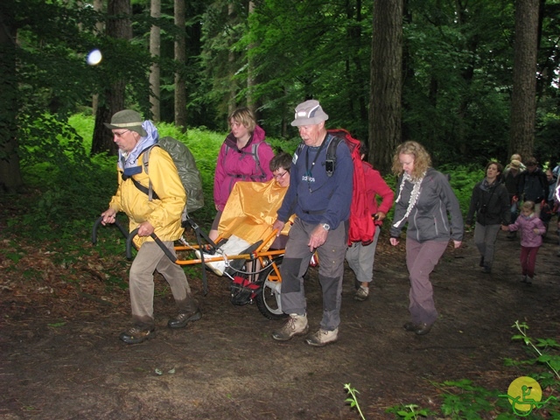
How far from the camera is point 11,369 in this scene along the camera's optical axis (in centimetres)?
459

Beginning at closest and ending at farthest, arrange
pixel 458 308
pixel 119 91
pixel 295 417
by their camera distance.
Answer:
1. pixel 295 417
2. pixel 458 308
3. pixel 119 91

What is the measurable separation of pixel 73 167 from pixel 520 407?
21.1 feet

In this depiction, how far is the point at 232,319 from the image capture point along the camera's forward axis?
6.26 meters

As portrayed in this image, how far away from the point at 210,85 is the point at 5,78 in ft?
78.8

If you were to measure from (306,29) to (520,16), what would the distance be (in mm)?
6476

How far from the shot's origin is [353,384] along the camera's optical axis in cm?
477

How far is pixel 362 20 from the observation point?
16.3 metres

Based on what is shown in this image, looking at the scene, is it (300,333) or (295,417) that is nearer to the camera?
(295,417)

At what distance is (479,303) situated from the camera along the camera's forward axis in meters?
7.75

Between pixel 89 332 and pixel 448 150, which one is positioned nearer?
pixel 89 332

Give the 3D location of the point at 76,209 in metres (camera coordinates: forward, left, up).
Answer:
(9.25, 3.55, 0.01)

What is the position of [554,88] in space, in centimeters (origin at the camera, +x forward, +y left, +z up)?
(2323, -1202, 531)

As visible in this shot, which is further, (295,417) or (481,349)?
(481,349)

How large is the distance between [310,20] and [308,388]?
14672 millimetres

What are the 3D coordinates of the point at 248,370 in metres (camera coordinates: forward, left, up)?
(4.88, 0.29, -1.48)

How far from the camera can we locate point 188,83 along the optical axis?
33.2ft

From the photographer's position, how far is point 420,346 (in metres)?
5.84

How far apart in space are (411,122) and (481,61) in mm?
6286

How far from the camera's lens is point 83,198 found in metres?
9.01

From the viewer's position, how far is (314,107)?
517cm

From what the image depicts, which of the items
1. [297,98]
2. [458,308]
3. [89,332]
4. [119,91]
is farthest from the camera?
[297,98]

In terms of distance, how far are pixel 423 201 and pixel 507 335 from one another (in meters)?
1.99
